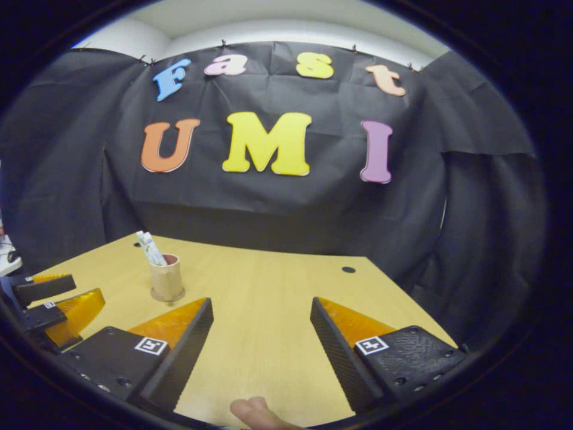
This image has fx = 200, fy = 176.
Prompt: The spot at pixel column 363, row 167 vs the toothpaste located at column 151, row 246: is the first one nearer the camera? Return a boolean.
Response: False

